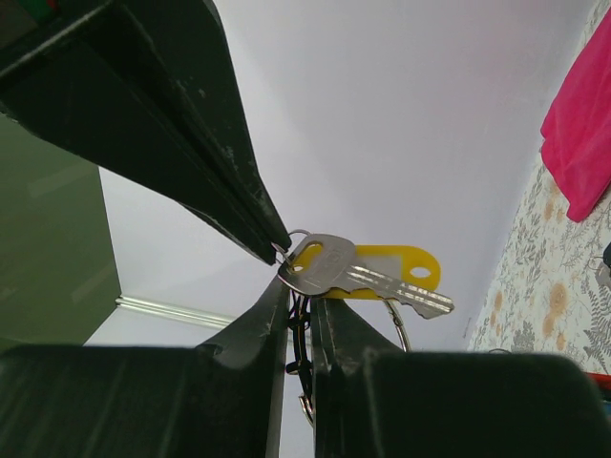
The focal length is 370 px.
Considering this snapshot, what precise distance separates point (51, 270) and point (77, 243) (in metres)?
0.247

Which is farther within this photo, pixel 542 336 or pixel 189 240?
pixel 189 240

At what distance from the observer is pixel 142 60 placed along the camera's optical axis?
0.081 meters

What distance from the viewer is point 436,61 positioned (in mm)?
620

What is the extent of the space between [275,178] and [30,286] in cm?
147.6

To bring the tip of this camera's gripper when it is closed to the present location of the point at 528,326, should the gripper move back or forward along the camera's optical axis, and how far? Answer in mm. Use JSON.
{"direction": "forward", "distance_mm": 409}

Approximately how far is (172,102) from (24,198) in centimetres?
163.8

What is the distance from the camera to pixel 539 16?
56.3 cm

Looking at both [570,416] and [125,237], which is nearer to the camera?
[570,416]

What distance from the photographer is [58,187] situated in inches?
51.36

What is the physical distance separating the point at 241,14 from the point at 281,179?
310mm

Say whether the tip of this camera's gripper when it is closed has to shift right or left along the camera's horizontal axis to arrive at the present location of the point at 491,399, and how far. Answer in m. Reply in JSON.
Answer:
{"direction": "right", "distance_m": 0.019}

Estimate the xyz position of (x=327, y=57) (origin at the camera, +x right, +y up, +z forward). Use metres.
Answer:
(0.035, 0.311, 0.652)

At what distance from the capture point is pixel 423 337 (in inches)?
35.75

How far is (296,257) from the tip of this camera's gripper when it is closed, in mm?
24

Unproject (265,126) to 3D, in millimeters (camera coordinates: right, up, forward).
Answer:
(-83, 213, 735)

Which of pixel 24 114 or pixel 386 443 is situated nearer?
pixel 386 443

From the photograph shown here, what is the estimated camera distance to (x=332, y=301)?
10.8 cm

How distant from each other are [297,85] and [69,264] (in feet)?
4.315

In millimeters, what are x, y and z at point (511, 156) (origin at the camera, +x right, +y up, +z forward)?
(367, 141, 666)

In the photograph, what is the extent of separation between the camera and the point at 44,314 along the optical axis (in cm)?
170.9

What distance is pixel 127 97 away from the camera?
0.079m

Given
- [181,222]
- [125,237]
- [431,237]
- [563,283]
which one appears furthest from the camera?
[125,237]

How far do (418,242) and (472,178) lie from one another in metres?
0.170

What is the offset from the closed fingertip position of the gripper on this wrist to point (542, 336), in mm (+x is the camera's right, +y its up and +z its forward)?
(330, -124, 362)

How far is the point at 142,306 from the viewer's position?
1.034m

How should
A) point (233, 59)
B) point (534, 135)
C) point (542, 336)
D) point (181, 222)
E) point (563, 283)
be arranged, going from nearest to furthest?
point (563, 283), point (542, 336), point (534, 135), point (233, 59), point (181, 222)
